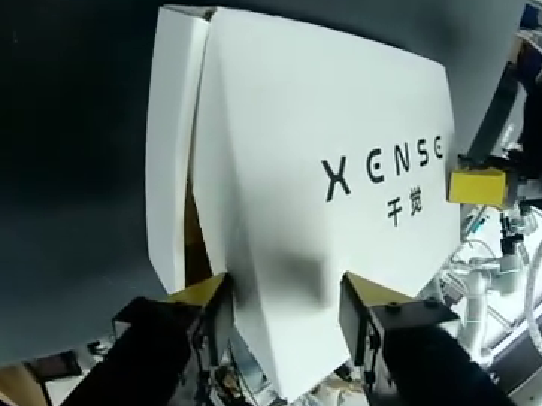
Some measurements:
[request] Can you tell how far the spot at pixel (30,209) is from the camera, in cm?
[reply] 11.5
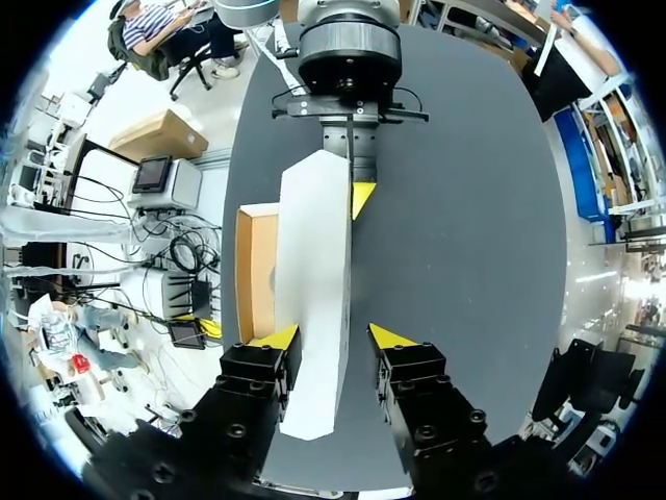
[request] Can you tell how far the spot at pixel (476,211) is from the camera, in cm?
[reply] 29.6
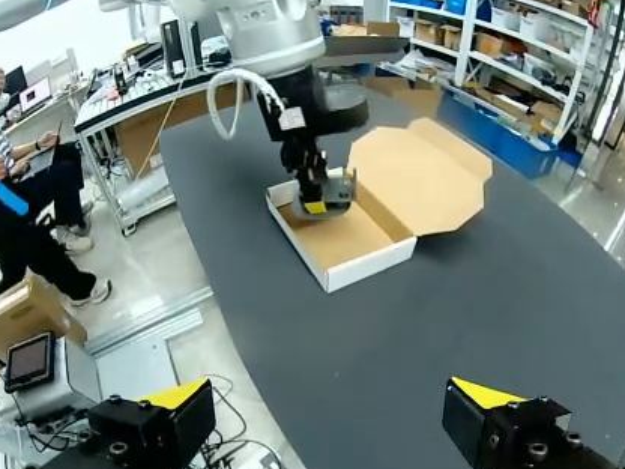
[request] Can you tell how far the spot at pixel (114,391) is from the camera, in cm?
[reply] 89.6
